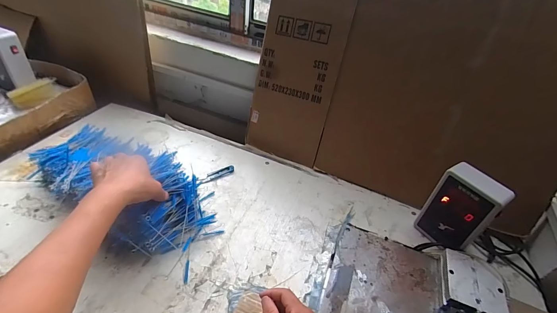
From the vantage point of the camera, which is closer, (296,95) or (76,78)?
(296,95)

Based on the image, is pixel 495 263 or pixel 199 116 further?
pixel 199 116

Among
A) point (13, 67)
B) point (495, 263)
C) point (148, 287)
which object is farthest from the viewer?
point (13, 67)

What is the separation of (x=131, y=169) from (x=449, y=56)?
0.697m

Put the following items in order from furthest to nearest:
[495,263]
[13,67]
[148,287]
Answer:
[13,67]
[495,263]
[148,287]

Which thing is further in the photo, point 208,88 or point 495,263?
point 208,88

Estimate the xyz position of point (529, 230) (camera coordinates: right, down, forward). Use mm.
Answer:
(587, 173, 672)

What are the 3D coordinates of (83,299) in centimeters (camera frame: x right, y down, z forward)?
(-32.5, 23.9, 48.0)

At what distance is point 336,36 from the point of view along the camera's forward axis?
694 mm

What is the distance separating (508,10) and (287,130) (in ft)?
1.769

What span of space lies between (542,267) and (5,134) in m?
1.297

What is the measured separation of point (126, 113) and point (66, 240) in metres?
0.675

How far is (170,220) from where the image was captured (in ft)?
1.775

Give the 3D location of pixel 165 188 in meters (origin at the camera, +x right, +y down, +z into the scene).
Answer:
(-0.214, 0.060, 0.545)

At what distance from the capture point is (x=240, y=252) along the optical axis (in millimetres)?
577

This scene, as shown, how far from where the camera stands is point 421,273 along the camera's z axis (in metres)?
0.574

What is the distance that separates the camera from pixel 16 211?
0.598m

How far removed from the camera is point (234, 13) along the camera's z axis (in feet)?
2.742

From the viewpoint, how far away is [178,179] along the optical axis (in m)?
0.563

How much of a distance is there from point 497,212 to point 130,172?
63.8cm

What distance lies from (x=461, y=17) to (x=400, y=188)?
411 mm

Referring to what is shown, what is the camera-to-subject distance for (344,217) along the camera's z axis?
678mm

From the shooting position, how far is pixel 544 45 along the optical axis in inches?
23.24
